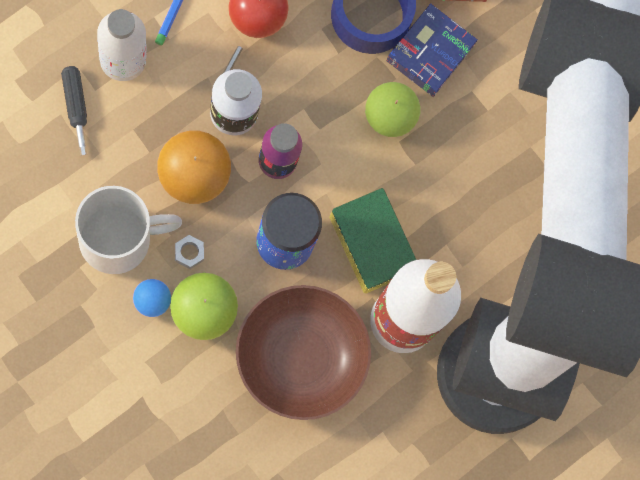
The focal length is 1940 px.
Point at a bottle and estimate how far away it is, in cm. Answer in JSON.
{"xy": [415, 305], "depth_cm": 201.0}
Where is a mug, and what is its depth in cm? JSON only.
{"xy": [117, 229], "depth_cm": 221.7}
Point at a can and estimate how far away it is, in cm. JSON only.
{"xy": [288, 231], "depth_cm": 211.3}
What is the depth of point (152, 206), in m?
2.230
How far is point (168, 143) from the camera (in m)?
2.186
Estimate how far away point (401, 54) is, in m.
2.262
